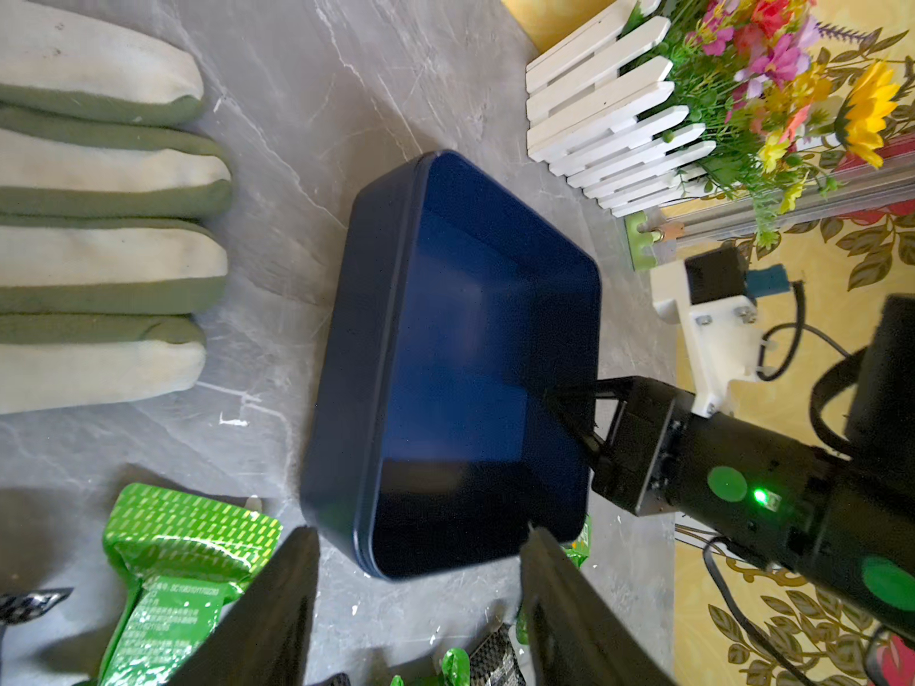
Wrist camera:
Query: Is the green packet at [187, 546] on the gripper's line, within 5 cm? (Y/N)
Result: N
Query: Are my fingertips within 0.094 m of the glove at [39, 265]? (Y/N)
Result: N
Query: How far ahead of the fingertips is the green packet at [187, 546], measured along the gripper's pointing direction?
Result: 46 mm
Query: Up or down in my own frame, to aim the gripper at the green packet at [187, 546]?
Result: down
